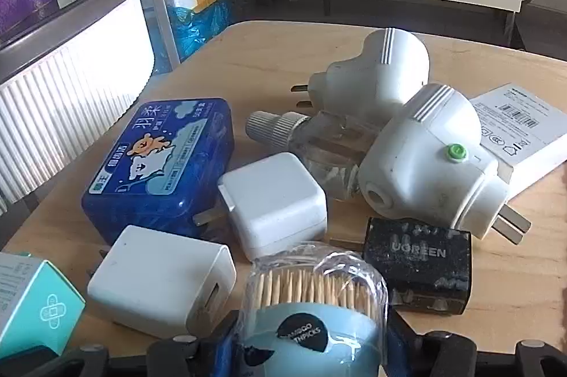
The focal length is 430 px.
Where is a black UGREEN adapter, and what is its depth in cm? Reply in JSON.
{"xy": [418, 267], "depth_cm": 15.7}
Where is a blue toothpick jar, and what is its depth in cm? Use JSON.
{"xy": [311, 359], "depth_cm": 10.2}
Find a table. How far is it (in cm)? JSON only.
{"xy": [495, 55], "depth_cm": 32.2}
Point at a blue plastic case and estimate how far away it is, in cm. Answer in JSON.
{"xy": [159, 164], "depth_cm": 19.5}
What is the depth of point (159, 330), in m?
0.151
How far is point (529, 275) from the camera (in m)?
0.173
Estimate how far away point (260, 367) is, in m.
0.103
